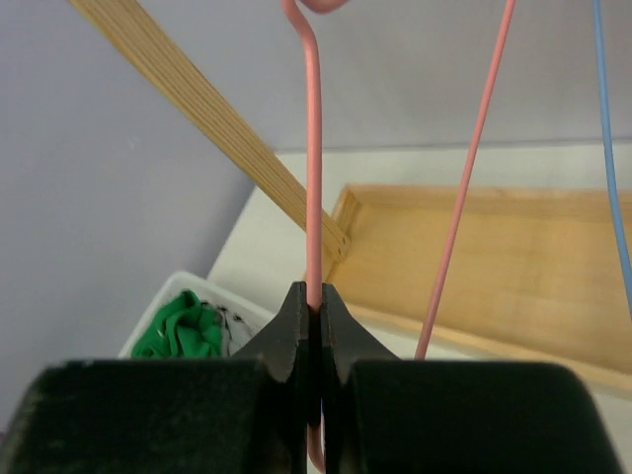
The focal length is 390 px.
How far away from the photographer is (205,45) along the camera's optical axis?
0.724 meters

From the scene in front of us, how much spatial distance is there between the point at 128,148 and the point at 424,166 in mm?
570

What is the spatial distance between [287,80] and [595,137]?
1.698ft

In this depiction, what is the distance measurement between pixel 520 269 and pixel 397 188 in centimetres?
23.3

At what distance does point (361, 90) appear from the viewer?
2.198 ft

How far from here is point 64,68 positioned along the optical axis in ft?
2.131

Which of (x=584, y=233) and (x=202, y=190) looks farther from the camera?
(x=202, y=190)

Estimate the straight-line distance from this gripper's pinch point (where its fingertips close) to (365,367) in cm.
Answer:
11.5

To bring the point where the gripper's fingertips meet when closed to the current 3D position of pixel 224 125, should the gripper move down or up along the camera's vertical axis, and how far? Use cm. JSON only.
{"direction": "up", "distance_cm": 15.8}

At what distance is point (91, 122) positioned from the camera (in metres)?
0.692

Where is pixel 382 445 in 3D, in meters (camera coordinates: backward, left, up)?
(-0.030, -0.005, -0.016)

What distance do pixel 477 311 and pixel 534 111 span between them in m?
0.310

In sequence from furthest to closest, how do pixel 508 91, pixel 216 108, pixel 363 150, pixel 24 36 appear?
pixel 363 150
pixel 24 36
pixel 508 91
pixel 216 108

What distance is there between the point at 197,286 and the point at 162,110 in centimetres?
37.7

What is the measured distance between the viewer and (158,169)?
803mm

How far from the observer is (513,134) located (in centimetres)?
62.9

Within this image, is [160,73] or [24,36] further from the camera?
[24,36]

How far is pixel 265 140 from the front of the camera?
95.8 centimetres

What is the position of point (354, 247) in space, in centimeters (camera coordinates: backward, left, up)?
(-70.0, -6.1, -1.1)

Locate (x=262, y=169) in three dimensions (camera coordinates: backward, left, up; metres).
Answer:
(-0.518, 0.077, 0.096)

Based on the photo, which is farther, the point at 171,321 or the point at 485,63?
the point at 171,321

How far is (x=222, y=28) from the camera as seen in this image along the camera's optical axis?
2.179ft

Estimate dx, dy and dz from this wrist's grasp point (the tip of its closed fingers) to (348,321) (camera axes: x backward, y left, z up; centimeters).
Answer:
(4.7, -0.9, -0.2)

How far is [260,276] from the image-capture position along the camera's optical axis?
0.792m

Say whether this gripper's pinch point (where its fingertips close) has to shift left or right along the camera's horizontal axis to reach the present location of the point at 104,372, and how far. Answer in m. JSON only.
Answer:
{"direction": "left", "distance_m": 0.017}

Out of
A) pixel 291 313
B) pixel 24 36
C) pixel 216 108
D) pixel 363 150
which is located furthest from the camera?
pixel 363 150

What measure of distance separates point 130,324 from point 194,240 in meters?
0.223
